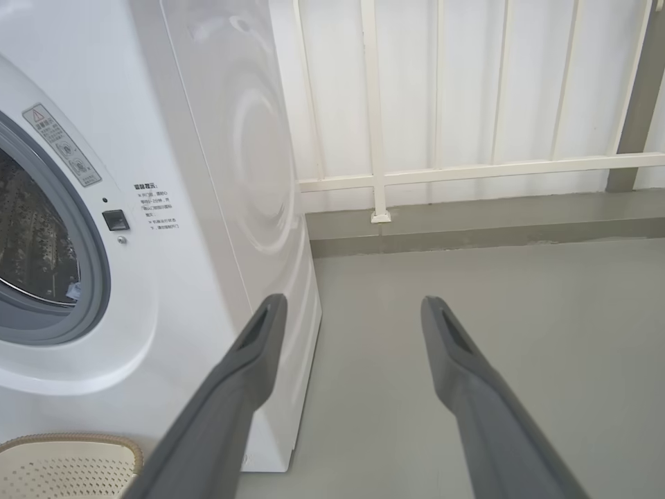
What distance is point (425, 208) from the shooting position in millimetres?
1131

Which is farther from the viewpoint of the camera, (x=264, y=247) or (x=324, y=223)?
(x=324, y=223)

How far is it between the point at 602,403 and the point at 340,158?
2.768 ft

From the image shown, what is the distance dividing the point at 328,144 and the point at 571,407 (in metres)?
0.85

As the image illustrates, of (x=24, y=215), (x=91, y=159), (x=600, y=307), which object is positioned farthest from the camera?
(x=600, y=307)

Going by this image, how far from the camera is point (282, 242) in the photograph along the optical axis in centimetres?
54.6

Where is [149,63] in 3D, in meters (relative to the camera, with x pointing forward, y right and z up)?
(0.258, -0.140, 0.142)

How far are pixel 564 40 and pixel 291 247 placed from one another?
91.8 centimetres

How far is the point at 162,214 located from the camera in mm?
311

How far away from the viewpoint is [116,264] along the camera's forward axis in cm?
36.8

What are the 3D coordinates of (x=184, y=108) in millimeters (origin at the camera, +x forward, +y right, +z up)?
(298, -129, 123)

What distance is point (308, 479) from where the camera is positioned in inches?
20.08

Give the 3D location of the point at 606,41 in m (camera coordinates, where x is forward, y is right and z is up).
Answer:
(0.841, 0.725, 0.552)

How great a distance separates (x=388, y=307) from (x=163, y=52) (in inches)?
26.84

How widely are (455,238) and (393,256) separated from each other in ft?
0.62

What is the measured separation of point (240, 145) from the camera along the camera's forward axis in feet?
1.31

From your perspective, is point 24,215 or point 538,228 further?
point 538,228

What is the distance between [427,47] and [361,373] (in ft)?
2.76

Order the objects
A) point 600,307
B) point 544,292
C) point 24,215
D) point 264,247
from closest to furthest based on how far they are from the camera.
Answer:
point 264,247 < point 24,215 < point 600,307 < point 544,292

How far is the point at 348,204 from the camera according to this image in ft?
3.84

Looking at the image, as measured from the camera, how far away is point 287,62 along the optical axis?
0.92 meters

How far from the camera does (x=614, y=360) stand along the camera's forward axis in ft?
1.95

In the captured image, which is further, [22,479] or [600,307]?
[600,307]
